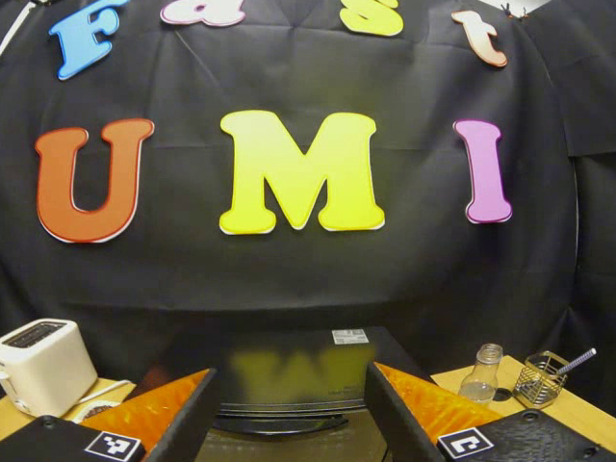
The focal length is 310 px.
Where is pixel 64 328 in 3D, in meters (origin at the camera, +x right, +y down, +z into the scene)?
(-0.442, 0.199, 0.403)

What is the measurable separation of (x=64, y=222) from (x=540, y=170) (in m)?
1.21

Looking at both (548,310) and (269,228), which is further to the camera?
(548,310)

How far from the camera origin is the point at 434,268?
64.5 centimetres

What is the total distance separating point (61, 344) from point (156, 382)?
308mm

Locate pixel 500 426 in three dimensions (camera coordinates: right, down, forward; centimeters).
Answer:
(6.1, 6.7, 6.1)

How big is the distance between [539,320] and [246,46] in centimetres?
116.2

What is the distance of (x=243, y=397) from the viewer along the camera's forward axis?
239 millimetres

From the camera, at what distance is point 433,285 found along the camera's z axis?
64.5 centimetres

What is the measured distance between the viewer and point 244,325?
57.4 centimetres

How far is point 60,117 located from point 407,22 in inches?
36.68

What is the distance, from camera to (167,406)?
0.300ft

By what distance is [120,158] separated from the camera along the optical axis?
0.53 metres

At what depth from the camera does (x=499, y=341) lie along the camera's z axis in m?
0.68

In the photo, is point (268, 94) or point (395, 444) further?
point (268, 94)

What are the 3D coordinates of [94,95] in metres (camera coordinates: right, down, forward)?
(-0.482, -0.360, 0.514)

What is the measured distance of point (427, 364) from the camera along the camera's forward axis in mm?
647

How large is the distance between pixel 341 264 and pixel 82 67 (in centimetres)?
82.3

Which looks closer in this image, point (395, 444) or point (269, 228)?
point (395, 444)

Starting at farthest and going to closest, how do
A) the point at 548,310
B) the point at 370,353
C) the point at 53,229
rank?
the point at 548,310, the point at 53,229, the point at 370,353

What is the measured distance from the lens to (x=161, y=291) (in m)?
0.55

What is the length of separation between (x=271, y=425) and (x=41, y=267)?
62.7cm

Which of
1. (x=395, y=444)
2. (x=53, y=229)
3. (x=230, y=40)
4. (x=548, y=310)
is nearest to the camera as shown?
(x=395, y=444)
